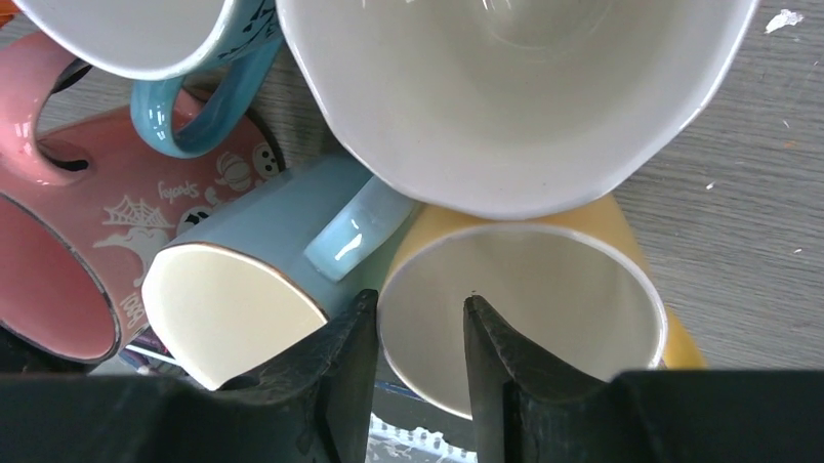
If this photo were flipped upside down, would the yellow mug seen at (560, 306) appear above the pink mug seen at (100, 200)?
yes

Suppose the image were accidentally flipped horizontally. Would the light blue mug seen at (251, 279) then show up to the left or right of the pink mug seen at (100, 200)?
left

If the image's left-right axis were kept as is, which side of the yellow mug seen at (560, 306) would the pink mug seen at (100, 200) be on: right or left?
left

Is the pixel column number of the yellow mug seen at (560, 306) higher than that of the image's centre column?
yes

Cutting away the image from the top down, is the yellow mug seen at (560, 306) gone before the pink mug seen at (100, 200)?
no

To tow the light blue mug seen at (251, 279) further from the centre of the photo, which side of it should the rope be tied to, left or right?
left

